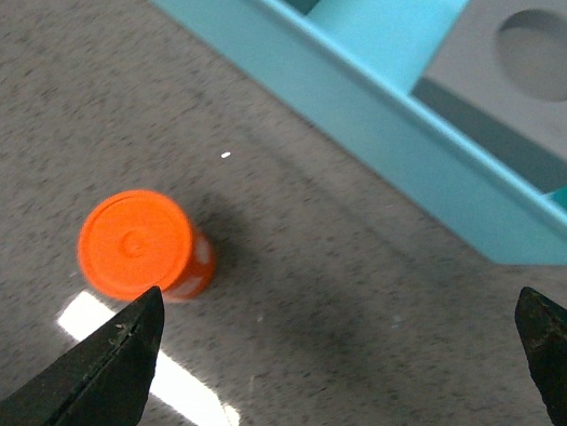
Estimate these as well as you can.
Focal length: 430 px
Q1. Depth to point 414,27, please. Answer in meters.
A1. 0.290

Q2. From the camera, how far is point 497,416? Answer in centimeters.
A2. 24.2

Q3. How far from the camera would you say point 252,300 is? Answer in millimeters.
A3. 251

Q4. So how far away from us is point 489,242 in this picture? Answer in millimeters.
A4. 236

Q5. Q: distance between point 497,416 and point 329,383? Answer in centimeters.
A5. 9.8

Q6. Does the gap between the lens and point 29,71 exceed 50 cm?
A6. No.

